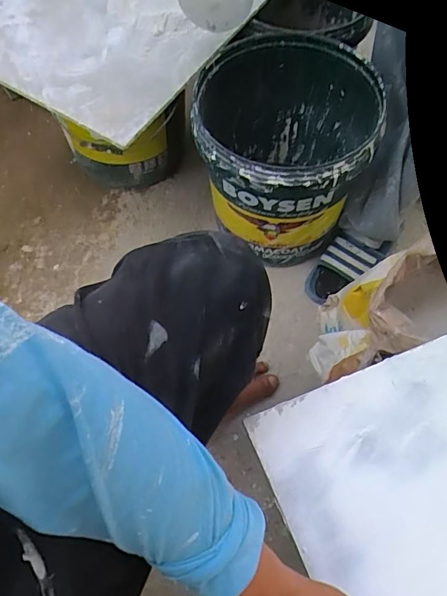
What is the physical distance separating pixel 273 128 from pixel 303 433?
0.765 m

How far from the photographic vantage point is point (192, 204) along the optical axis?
1057mm

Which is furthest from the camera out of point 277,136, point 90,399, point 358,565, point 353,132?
point 277,136

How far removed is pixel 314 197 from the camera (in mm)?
772

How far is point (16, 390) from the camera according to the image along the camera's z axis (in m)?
0.223

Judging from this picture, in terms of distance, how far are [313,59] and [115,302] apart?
736 mm

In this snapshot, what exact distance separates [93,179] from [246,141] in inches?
14.62

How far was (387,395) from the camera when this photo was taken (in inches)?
20.24

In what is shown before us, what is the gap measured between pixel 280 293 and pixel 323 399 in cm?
49.5

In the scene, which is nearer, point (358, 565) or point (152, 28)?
point (358, 565)

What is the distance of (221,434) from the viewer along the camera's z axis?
81.7 centimetres

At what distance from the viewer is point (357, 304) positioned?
78.6cm

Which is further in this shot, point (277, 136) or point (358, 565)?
point (277, 136)

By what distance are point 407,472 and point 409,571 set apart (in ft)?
0.295

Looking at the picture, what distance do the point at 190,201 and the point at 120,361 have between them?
2.482ft

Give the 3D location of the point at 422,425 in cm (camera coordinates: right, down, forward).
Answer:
(21.7, 13.9, 50.2)

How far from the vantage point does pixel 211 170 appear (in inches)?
30.86

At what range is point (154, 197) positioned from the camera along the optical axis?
1.098 metres

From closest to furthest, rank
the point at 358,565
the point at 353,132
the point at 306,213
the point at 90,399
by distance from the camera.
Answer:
1. the point at 90,399
2. the point at 358,565
3. the point at 306,213
4. the point at 353,132

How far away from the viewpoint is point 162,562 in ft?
1.043

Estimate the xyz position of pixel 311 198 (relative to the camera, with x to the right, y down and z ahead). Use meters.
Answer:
(0.148, -0.167, 0.776)

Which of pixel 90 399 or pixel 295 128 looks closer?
pixel 90 399

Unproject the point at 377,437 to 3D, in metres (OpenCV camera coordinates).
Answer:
(0.165, 0.149, 0.494)
